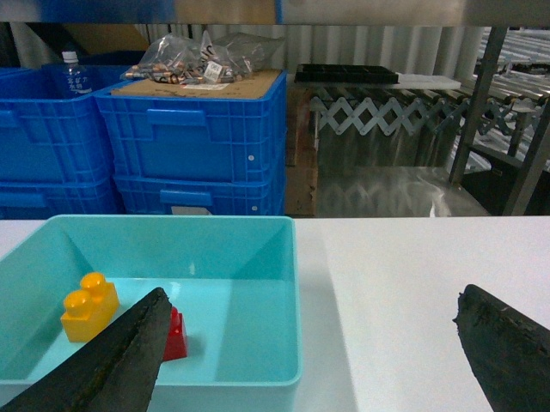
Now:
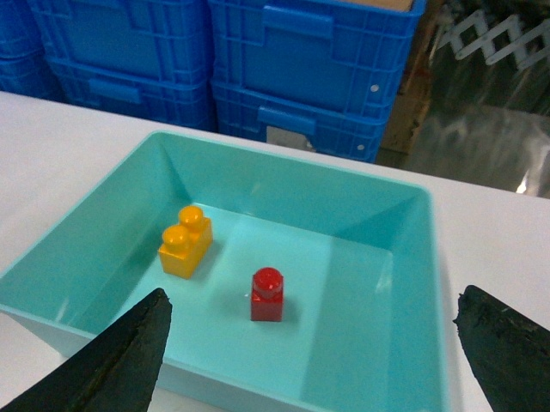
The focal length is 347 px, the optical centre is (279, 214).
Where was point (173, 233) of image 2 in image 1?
[74, 297]
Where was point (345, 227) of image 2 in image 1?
[240, 268]
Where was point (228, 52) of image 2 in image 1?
[124, 150]
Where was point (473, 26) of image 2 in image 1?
[341, 109]
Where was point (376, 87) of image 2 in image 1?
[253, 157]
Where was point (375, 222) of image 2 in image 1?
[261, 257]
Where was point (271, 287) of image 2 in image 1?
hidden
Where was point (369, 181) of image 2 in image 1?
[245, 222]
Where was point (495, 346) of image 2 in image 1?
on the gripper
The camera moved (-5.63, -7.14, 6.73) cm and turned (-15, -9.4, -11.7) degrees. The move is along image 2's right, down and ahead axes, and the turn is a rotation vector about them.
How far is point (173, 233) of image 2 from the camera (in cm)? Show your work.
Match in image 1: (74, 297)
Lens distortion: small
With the camera's turn undone = (74, 297) rotated by (15, 9.4, 11.7) degrees = (144, 169)
Parallax in y = 169 - 233 = -64 px
Pixels from centre = 169 - 214 = -45 px
Depth = (focal length × move down - pixels from centre × move ahead) / parallax = (347 × (-7.14) - (-45) × 6.73) / (-64) = (-2477.58 - (-302.85)) / (-64) = -2174.73 / (-64) = 34.0 cm
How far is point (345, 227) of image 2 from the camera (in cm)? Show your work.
Match in image 1: (240, 268)
Lens distortion: small
With the camera's turn undone = (240, 268) rotated by (15, 9.4, 11.7) degrees = (296, 174)
Parallax in y = 174 - 227 = -53 px
Pixels from centre = 174 - 214 = -40 px
Depth = (focal length × move down - pixels from centre × move ahead) / parallax = (347 × (-7.14) - (-40) × 6.73) / (-53) = (-2477.58 - (-269.2)) / (-53) = -2208.38 / (-53) = 41.7 cm
